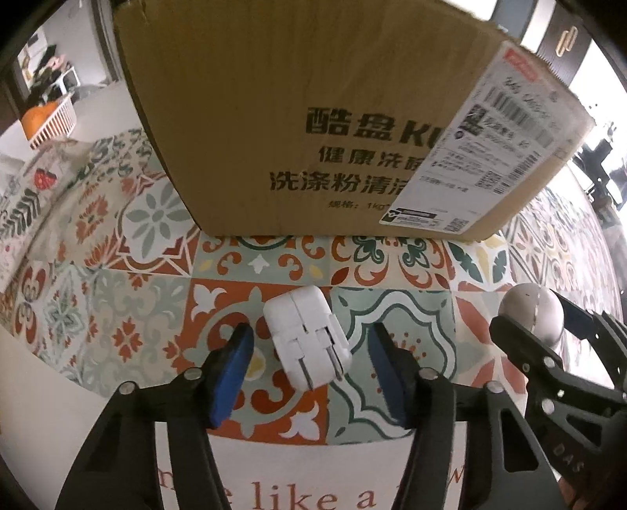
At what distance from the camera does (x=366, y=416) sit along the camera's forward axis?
124 millimetres

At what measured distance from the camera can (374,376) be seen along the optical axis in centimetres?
13.5

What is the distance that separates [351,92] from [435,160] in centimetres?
5.4

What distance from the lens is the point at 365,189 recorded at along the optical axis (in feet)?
0.39

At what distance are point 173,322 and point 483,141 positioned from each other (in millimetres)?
203

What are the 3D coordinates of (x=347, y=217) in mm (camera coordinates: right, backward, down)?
(22, -143, -30)

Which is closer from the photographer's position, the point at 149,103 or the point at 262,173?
the point at 149,103

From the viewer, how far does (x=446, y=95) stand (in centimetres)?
6.2

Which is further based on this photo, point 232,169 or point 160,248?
point 160,248

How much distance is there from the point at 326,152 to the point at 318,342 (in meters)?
0.08

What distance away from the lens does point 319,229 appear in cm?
15.6

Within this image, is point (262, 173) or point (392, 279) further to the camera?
point (392, 279)

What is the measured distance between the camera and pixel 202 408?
0.06 meters

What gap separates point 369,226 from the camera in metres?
0.15

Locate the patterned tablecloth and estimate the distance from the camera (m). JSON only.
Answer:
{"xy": [153, 274], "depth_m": 0.148}

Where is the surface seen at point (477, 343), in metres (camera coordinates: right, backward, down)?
(0.127, -0.145, 0.059)

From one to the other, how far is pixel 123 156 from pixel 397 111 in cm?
28.9

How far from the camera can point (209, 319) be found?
0.14 meters

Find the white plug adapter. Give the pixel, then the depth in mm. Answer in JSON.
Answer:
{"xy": [307, 337], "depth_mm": 98}

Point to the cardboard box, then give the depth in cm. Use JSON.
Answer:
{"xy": [297, 117], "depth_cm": 7.8}
